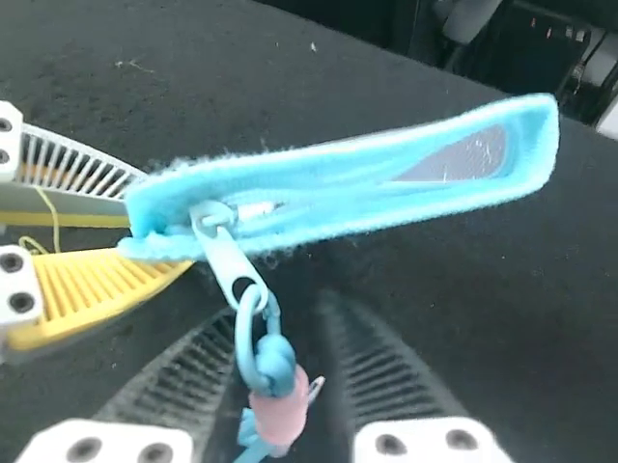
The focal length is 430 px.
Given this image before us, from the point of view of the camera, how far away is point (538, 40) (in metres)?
1.403

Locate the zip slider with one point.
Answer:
[224,253]

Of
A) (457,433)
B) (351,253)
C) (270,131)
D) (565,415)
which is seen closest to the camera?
(457,433)

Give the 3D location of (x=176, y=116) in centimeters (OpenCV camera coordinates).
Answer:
(-11.5, -9.3, 35.2)

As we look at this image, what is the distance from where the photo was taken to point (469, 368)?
0.777ft

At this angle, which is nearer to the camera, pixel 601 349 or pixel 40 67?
pixel 601 349

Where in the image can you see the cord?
(259, 351)

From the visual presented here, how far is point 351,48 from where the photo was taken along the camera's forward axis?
44.7 cm

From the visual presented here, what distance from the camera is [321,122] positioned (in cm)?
36.4

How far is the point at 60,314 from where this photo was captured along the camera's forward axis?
117 millimetres

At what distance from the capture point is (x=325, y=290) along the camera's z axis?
260 millimetres

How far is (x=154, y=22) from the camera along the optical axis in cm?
44.7

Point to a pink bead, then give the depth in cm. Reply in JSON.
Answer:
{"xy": [281, 419], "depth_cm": 10.9}

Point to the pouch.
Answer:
(385, 177)

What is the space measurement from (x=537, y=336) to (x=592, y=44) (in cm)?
167.7

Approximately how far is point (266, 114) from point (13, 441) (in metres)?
0.275

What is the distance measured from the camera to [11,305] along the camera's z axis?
107 millimetres

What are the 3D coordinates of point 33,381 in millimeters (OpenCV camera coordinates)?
(-138, 72, 210)

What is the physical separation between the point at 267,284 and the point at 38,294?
0.152m

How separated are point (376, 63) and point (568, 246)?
9.81 inches

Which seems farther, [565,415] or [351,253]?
[351,253]
